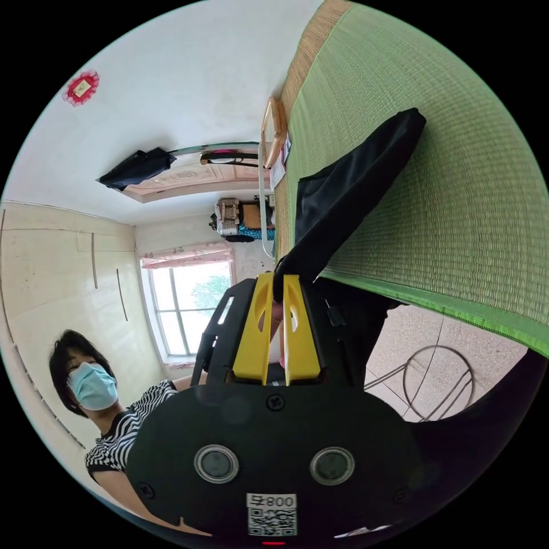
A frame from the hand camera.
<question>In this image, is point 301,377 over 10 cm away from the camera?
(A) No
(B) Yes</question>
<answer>A</answer>
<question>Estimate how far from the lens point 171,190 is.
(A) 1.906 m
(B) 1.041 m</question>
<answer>A</answer>
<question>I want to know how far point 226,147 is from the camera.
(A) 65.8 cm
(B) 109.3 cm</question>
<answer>B</answer>
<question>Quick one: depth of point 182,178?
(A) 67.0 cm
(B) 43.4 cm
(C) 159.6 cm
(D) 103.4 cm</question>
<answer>C</answer>
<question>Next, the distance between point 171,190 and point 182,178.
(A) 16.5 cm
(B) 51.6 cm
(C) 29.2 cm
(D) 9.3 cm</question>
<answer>B</answer>
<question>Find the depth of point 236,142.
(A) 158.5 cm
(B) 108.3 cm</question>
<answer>B</answer>
